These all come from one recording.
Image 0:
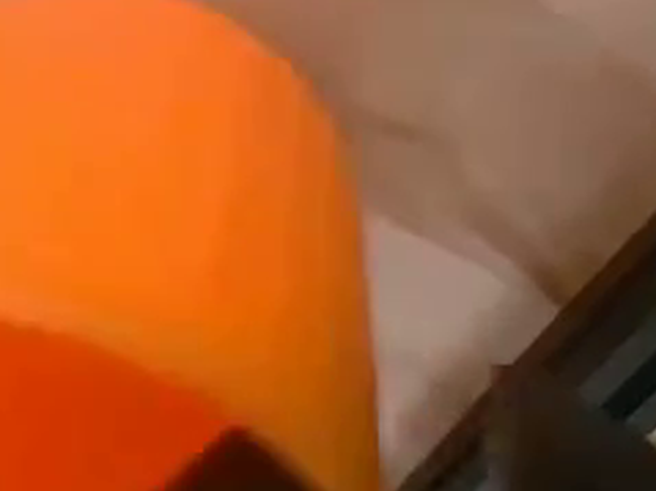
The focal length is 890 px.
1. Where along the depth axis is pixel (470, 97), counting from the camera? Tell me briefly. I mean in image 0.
It's 16.1 centimeters away.
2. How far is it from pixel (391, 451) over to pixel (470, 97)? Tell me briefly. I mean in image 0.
approx 9.5 centimeters
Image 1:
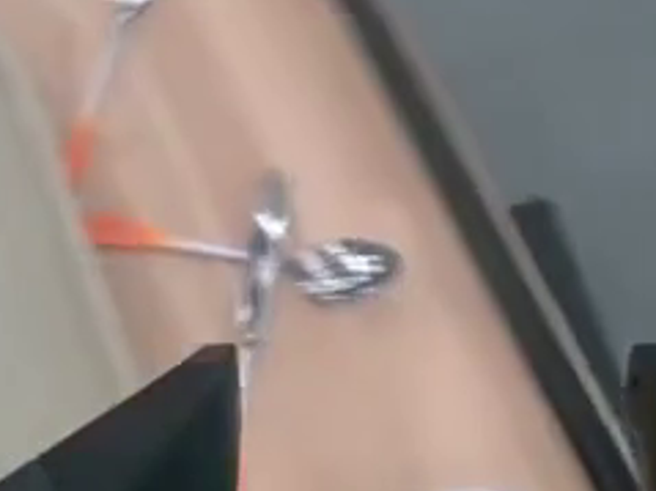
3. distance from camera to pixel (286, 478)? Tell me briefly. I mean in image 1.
Depth: 51.9 centimeters.
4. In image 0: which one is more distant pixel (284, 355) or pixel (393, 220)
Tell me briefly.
That would be pixel (393, 220).
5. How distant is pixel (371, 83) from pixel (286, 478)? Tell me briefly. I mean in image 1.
About 27.9 centimeters.
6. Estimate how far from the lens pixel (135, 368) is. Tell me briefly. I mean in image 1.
It's 51.6 centimeters away.
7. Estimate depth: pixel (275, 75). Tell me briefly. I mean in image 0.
14.9 centimeters, roughly.
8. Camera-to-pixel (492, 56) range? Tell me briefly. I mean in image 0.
I'd say 15.7 centimeters.
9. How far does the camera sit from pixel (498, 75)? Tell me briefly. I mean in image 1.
Around 172.7 centimeters.
